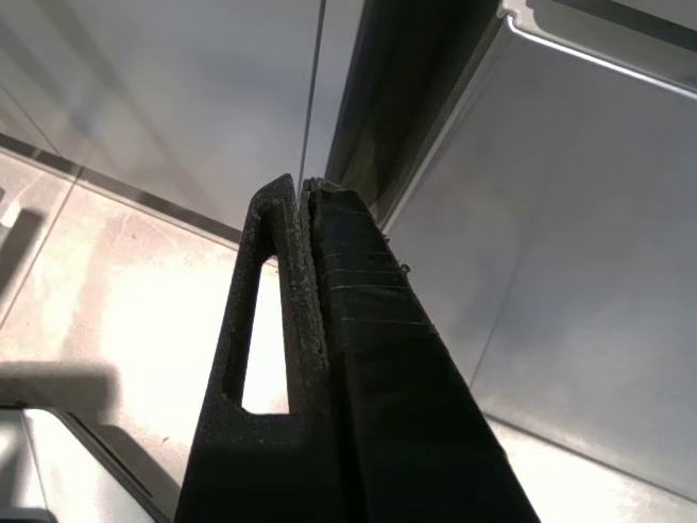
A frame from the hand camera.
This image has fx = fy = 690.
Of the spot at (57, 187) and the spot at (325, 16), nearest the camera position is the spot at (325, 16).
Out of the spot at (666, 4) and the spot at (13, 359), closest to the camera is the spot at (666, 4).
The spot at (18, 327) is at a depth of 86.1 centimeters.
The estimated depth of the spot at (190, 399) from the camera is 87.8 centimeters.
